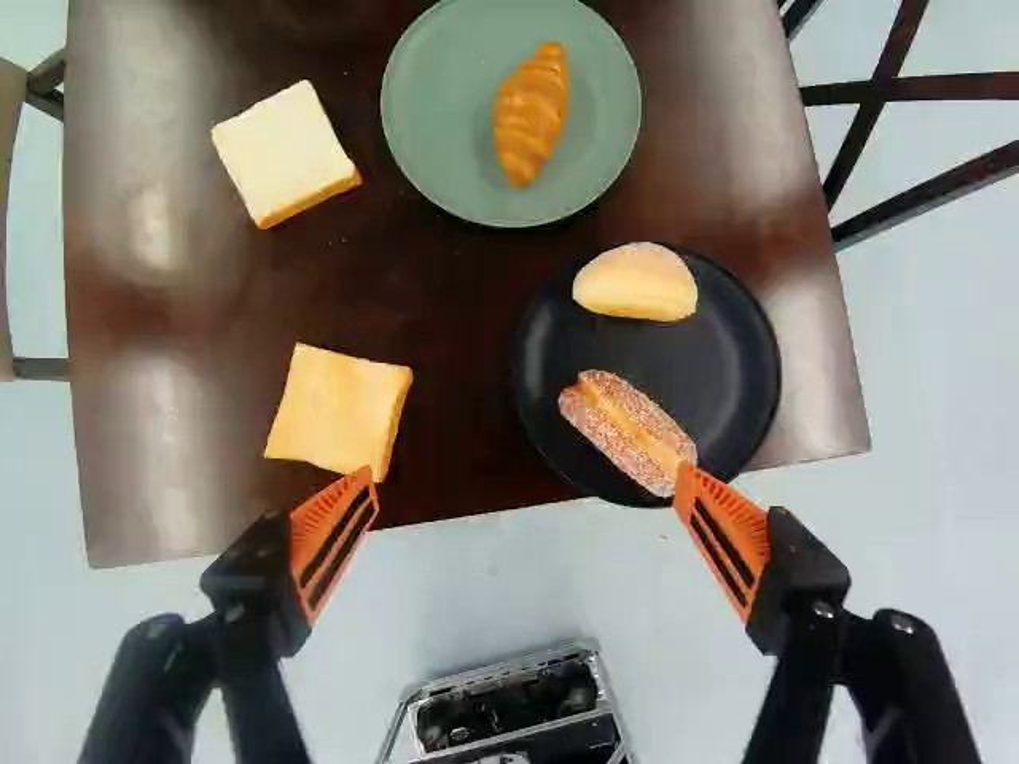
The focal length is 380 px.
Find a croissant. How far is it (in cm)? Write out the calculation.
Position in the image: (532, 115)
Edges: (529, 58), (529, 183)
Span in the image = 183 − 58 = 125 px
Physical span ≈ 11.2 cm
Distance = focal length × physical span / span in the image = 380 × 11.2 / 125 = 34.0 cm
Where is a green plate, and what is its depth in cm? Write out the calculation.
Position in the image: (417, 150)
Edges: (381, 114), (640, 114)
Span in the image = 640 − 381 = 259 px
Physical span ≈ 25.8 cm
Distance = focal length × physical span / span in the image = 380 × 25.8 / 259 = 37.9 cm
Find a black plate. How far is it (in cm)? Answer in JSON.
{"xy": [542, 382], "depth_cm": 37.4}
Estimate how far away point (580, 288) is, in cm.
33.9
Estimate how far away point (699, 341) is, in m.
0.38
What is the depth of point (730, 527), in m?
0.13
